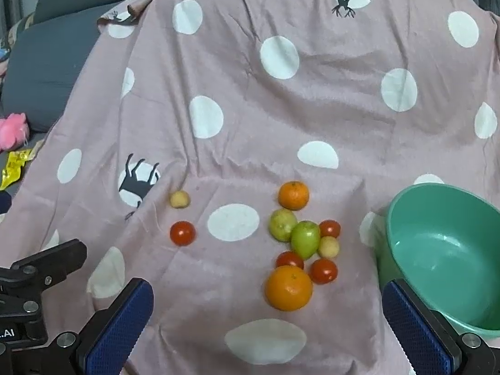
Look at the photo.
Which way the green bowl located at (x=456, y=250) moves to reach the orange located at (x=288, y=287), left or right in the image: left.
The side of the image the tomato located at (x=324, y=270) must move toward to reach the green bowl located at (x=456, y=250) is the right.
